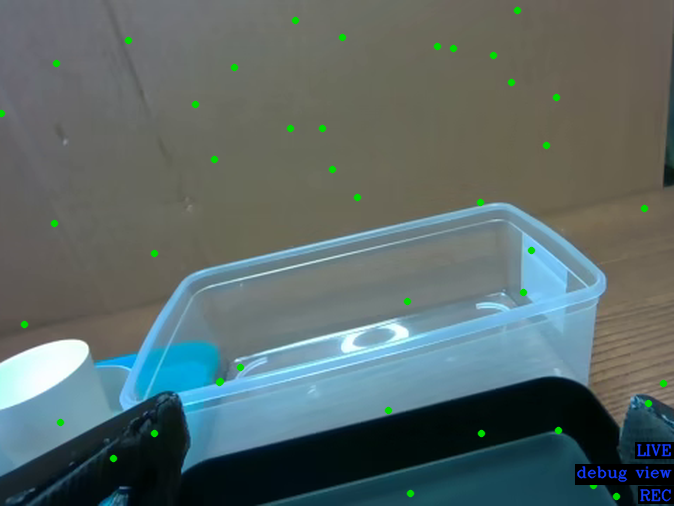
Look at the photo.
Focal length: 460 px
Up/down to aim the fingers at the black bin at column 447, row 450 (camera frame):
down
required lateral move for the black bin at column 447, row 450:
right
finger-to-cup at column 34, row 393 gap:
0.318m
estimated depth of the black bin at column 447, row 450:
0.303m
